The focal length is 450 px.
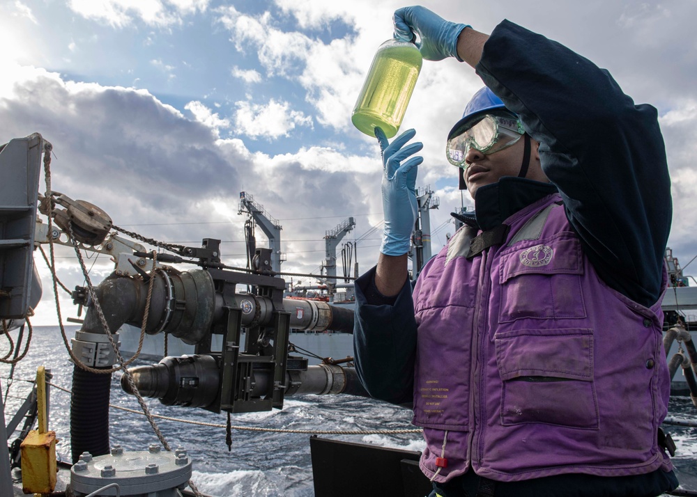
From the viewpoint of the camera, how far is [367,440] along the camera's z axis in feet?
38.6

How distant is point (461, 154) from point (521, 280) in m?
0.80

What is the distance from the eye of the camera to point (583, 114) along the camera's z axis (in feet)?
3.85

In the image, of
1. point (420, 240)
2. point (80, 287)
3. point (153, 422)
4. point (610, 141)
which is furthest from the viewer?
point (420, 240)

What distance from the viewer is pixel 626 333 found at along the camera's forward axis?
1.28 m

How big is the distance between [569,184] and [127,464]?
2755 millimetres

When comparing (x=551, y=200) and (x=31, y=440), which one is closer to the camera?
(x=551, y=200)

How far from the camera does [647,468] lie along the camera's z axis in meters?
1.23

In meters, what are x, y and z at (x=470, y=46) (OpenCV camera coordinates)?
(0.41, -0.68, 1.51)

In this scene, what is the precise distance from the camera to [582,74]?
1201mm

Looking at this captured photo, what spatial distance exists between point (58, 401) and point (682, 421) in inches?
918

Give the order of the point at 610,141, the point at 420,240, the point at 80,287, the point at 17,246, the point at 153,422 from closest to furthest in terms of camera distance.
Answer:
1. the point at 610,141
2. the point at 17,246
3. the point at 153,422
4. the point at 80,287
5. the point at 420,240

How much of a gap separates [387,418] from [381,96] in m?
14.0

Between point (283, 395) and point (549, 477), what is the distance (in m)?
4.38

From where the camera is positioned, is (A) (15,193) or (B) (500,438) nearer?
(B) (500,438)

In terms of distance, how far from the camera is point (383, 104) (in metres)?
2.42

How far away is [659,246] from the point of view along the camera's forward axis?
50.8 inches

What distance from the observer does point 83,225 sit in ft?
15.4

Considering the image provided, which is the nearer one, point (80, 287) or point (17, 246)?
point (17, 246)

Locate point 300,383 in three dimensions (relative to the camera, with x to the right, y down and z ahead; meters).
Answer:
(-0.58, 1.64, 5.46)

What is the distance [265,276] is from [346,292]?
3204 cm

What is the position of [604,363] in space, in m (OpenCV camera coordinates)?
(0.72, 0.32, 1.27)

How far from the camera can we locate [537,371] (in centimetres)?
131
